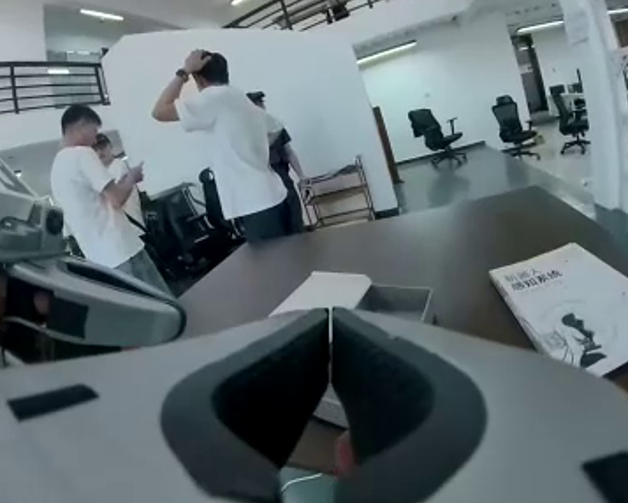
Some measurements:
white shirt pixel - x=229, y=150
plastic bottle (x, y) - Can't see any plastic bottle.
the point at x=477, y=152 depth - 438 cm.
